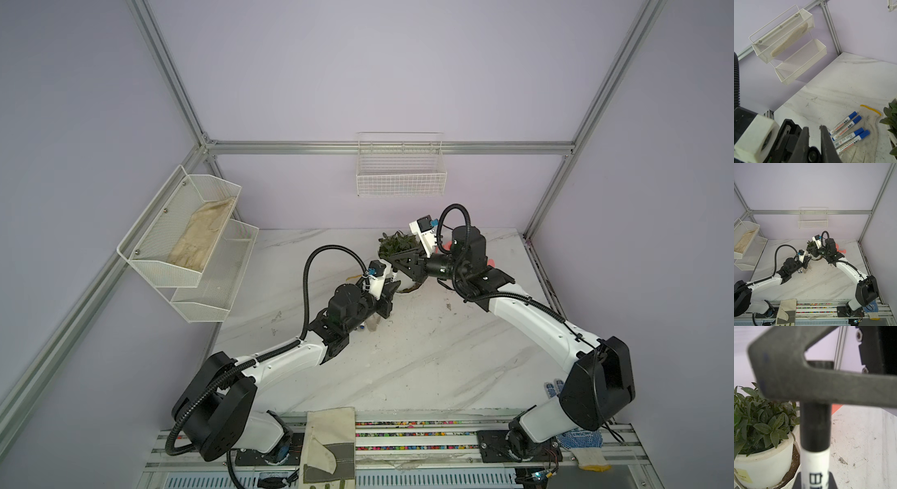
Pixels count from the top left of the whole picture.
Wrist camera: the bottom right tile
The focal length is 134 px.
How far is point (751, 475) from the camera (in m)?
0.241
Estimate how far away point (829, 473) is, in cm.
8.9
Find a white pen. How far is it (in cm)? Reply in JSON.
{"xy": [815, 466], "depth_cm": 5.6}
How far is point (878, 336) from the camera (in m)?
0.069
